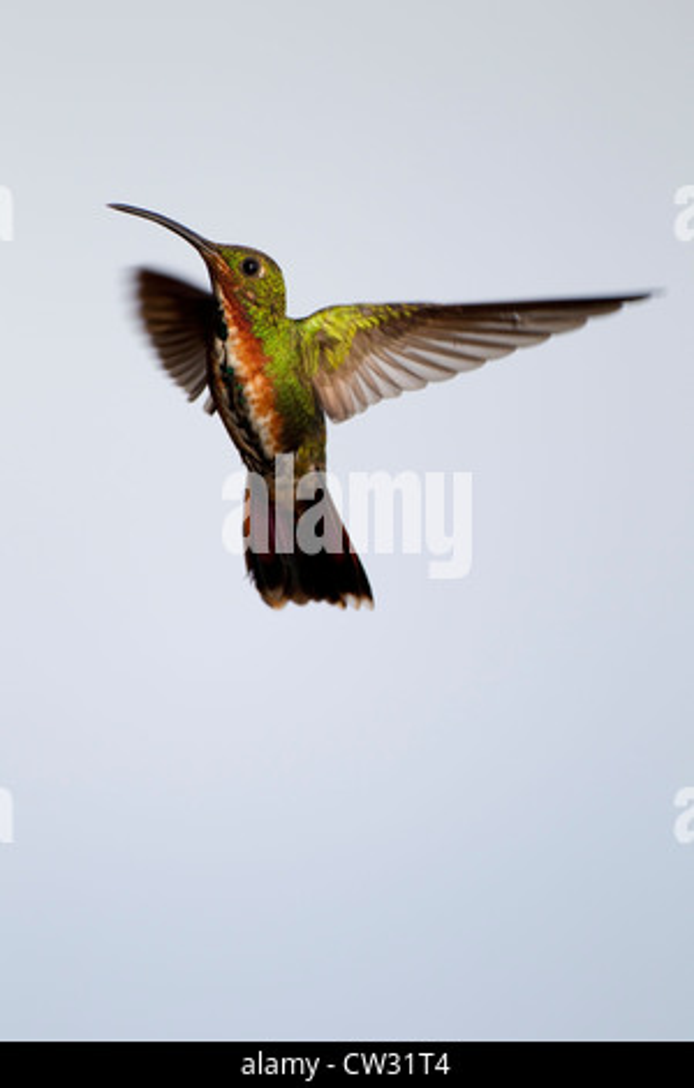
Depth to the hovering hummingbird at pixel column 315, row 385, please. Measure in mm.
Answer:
I'd estimate 425 mm.
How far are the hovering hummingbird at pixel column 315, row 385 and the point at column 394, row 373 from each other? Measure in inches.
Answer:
approx 0.7 in
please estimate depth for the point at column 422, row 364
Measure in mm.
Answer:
Estimated at 425 mm.
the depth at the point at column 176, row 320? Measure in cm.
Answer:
Roughly 45.0 cm.
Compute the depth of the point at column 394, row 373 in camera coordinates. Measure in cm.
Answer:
It's 43.1 cm away.
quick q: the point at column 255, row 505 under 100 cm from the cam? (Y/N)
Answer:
Y
